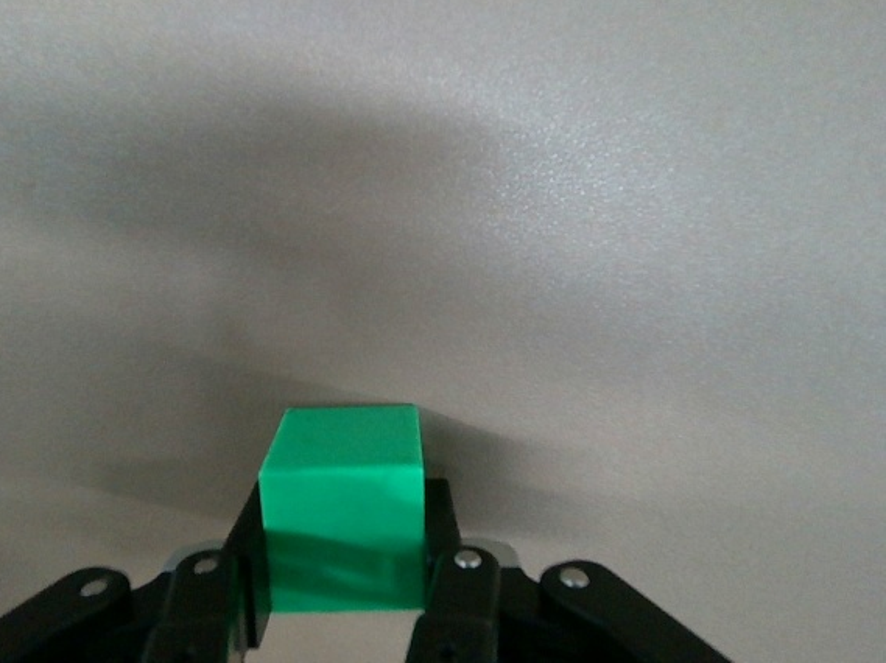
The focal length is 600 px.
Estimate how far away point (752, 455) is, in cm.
15.6
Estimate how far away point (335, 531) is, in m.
0.128
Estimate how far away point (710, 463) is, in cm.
15.7
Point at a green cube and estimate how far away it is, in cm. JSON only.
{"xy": [341, 475], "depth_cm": 12.7}
